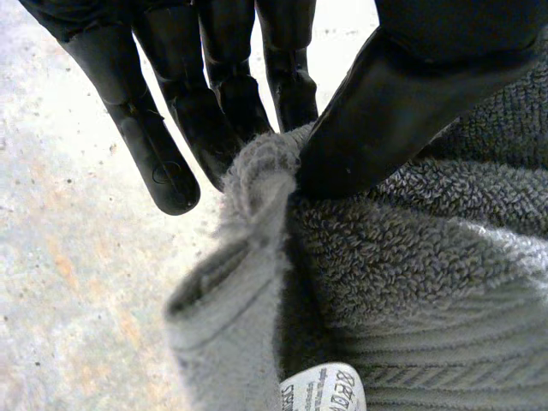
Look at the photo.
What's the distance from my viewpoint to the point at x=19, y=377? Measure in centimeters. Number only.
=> 53.3
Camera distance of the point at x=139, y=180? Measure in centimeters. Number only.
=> 67.7
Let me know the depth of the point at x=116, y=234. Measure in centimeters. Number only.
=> 63.3
